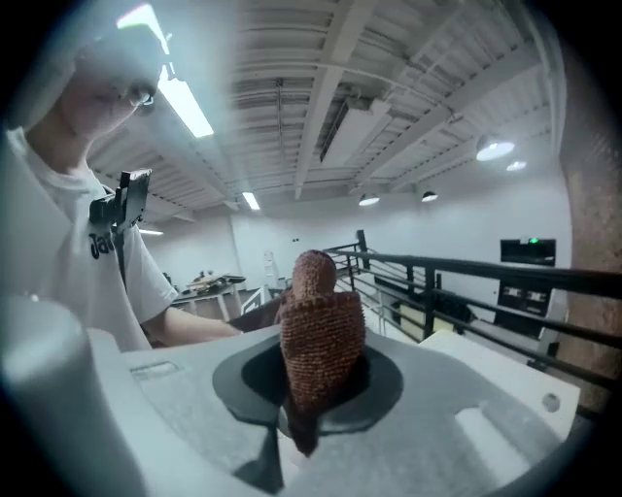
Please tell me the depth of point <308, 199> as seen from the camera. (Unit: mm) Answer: It's roughly 4804 millimetres from the lens.
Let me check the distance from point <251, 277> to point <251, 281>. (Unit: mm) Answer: I get 128 millimetres.
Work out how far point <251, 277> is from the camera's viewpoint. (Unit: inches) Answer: The camera is 176.0 inches from point <251, 277>.
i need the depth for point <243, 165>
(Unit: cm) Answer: It's about 258.1 centimetres away.
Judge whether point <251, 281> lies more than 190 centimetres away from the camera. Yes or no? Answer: Yes
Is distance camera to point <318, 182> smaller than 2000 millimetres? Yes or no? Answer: No
